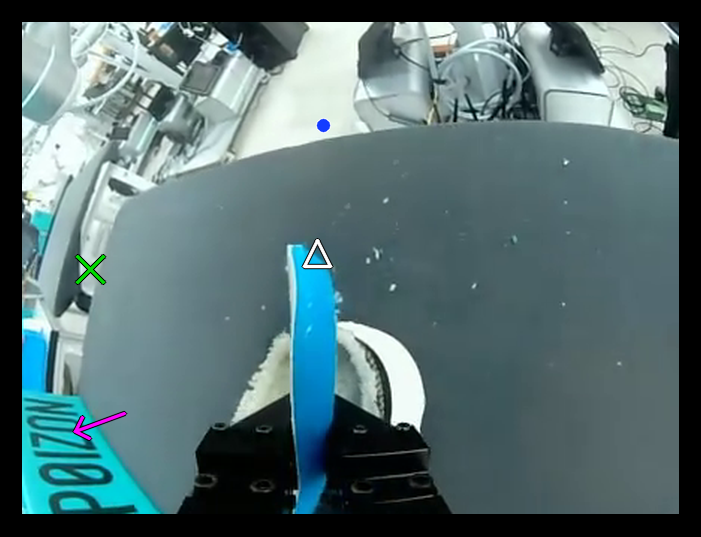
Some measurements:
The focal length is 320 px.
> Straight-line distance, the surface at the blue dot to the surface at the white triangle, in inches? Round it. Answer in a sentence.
Measured in 3D, the distance from the surface at the blue dot to the surface at the white triangle is 51 inches.
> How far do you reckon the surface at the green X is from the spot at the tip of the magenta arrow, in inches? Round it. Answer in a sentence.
The surface at the green X and the spot at the tip of the magenta arrow sit about 99 inches from each other.
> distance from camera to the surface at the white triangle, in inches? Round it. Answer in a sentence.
The image puts the surface at the white triangle at a depth of 9 inches.
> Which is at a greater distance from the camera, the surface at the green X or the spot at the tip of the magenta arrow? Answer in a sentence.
Between the surface at the green X and the spot at the tip of the magenta arrow, the object deeper in the scene is the surface at the green X.
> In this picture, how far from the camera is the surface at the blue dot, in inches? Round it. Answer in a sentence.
Measured from the camera, the surface at the blue dot is 53 inches away.
